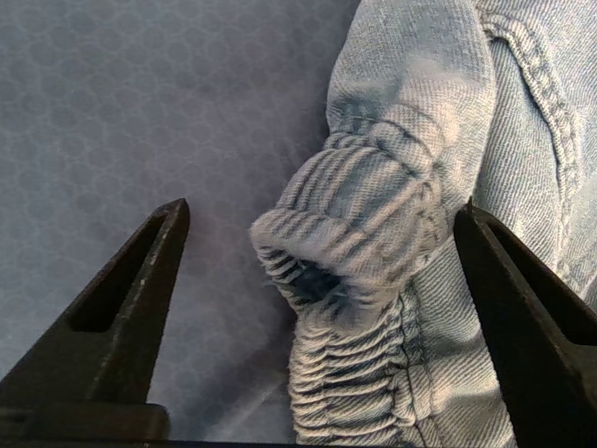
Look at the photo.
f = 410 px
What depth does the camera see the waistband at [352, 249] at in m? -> 0.094 m
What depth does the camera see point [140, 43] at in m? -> 0.120 m
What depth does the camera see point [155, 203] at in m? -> 0.121 m
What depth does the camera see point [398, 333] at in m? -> 0.119 m
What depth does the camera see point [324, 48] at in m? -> 0.142 m
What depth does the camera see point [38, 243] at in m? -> 0.106 m
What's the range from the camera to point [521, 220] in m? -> 0.128 m
